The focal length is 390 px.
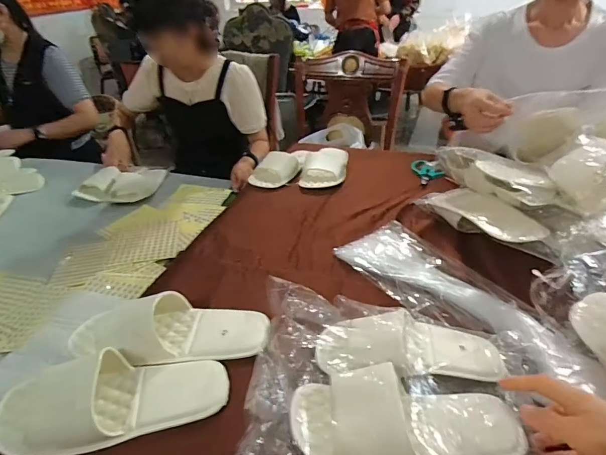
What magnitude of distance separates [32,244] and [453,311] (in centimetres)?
111.2

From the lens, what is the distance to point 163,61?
1154 mm

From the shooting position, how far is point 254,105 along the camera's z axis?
4.189ft

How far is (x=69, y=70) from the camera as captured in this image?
150.0 cm

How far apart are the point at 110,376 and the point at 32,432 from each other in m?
0.086

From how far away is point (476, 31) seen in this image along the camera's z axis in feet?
3.469

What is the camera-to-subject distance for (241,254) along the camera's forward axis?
2.251 feet

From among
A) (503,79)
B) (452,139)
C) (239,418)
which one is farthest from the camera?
(452,139)

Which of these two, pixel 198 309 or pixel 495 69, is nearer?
pixel 198 309

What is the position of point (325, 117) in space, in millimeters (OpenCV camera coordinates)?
(90, -439, 1543)

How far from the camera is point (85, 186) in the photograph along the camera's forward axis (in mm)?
1132

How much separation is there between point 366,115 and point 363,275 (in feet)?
3.338

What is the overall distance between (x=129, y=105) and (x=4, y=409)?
1151mm

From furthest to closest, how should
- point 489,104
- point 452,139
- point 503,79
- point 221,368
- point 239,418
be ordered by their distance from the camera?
point 452,139, point 503,79, point 489,104, point 221,368, point 239,418

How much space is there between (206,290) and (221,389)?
0.588 ft

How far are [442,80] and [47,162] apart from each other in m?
1.237

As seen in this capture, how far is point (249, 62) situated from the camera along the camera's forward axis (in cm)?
154.4

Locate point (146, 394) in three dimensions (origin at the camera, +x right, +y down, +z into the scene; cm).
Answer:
(-18.1, 19.3, 44.4)

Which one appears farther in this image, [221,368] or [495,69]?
[495,69]

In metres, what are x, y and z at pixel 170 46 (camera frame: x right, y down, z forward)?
(-0.392, -0.534, 1.136)

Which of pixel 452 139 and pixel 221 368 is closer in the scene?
pixel 221 368

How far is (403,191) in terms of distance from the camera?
34.55 inches

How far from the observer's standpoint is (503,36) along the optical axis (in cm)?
101.3
